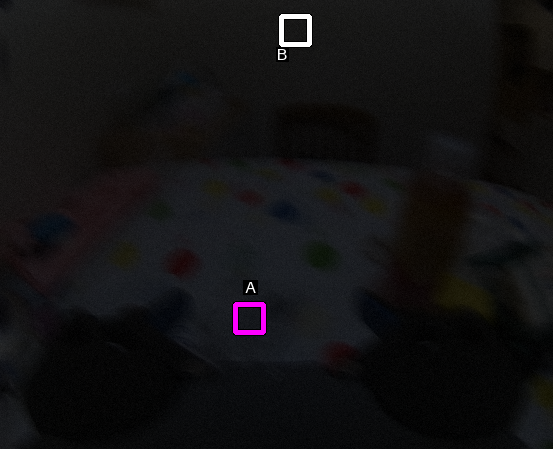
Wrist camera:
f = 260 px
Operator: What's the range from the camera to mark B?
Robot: ~0.858 m.
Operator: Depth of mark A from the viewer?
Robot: ~0.214 m.
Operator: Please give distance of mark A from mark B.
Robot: ~1.132 m.
